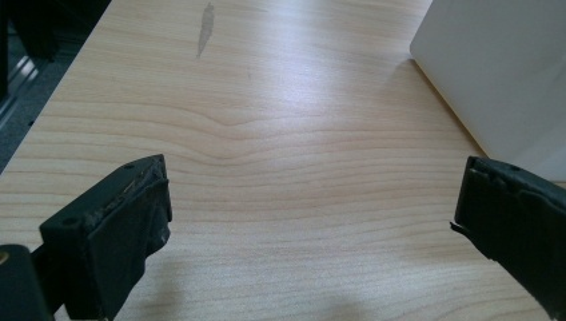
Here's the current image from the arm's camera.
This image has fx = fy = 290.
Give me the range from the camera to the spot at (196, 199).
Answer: 0.131 m.
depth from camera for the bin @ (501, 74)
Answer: 0.179 m.
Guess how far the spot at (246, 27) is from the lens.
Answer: 0.249 m.
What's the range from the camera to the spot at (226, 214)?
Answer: 0.129 m.
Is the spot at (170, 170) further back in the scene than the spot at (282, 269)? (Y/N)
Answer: Y.
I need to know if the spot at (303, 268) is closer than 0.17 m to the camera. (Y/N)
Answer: Y.
